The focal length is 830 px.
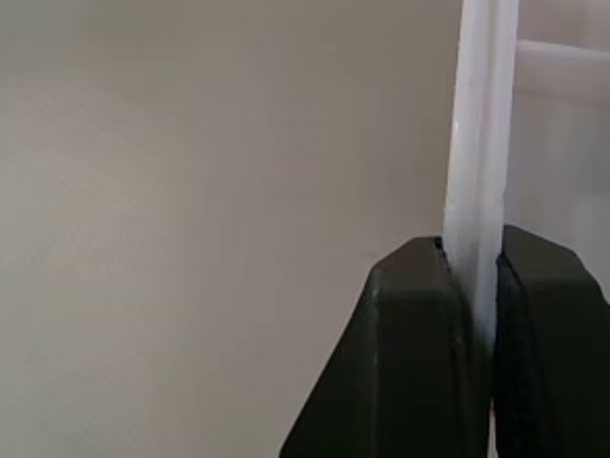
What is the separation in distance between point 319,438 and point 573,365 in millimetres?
22

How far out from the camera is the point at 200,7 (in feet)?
0.411

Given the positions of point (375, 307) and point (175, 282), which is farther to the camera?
point (175, 282)

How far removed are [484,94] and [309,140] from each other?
36 mm

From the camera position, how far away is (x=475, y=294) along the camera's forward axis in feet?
0.270

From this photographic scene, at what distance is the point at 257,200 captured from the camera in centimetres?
12.3

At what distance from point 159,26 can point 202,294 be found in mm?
41

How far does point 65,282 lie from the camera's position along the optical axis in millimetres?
124

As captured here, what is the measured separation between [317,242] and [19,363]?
0.046m

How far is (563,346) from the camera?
69 mm

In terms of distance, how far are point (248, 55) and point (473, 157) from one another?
0.156ft

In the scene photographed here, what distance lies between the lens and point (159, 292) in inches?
4.83

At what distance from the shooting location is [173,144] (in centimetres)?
12.4

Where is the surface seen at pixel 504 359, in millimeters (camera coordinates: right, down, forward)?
(19, 12, 75)

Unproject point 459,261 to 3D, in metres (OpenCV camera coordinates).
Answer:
(0.016, 0.003, 0.084)

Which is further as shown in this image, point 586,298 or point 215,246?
point 215,246

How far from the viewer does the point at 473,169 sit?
3.50 inches

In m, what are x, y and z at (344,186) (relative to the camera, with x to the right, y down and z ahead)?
(0.006, -0.006, 0.121)

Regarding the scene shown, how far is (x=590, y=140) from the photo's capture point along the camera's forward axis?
116 millimetres
